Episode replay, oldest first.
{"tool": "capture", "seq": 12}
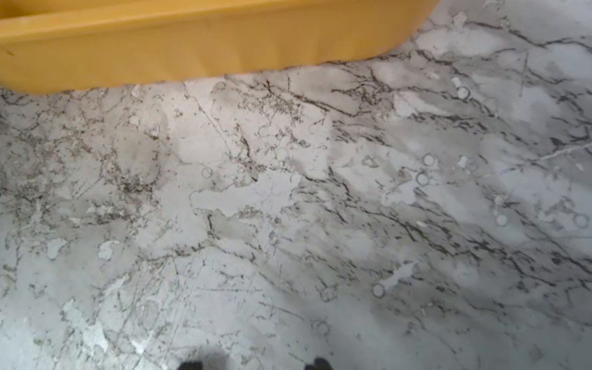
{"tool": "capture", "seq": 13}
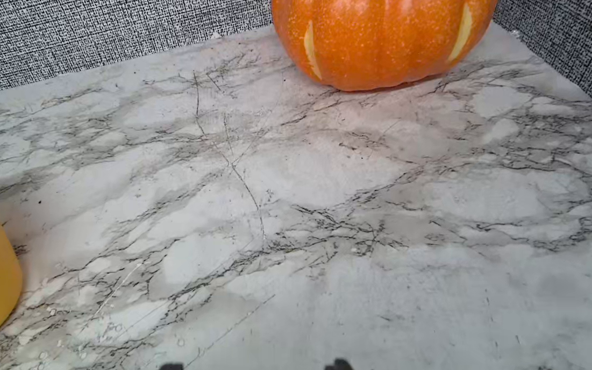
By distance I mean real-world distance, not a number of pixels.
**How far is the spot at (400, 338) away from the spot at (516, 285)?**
3.5 inches.

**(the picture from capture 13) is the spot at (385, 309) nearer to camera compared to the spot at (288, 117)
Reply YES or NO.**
YES.

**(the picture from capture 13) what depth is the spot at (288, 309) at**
10.6 inches.

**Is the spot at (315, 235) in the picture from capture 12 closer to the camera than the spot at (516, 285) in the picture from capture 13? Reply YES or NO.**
YES.

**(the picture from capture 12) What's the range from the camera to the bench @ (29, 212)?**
6.1 inches.

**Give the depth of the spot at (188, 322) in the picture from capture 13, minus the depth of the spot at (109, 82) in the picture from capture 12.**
4.5 inches.

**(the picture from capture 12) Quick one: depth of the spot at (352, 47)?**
5.8 inches.

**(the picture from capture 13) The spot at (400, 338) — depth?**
9.9 inches.

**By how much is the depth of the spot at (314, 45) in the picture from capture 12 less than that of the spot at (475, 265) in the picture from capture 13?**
5.6 inches.

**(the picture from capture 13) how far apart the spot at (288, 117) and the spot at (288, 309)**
8.3 inches.

